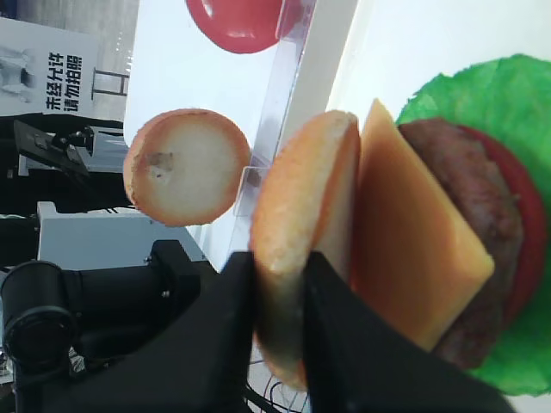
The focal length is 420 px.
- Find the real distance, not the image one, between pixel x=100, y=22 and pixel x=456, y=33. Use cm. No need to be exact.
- I'd say 450 centimetres.
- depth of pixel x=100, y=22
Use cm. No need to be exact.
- I'd say 403 centimetres.
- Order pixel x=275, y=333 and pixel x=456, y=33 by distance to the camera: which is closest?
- Closer: pixel x=275, y=333
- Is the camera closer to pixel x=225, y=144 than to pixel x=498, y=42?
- nope
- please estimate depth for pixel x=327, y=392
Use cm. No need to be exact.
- Somewhere near 7 centimetres.
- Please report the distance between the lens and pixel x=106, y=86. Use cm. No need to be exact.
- Somewhere near 256 centimetres.
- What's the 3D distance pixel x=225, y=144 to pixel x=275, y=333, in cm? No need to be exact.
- They're about 23 centimetres apart.
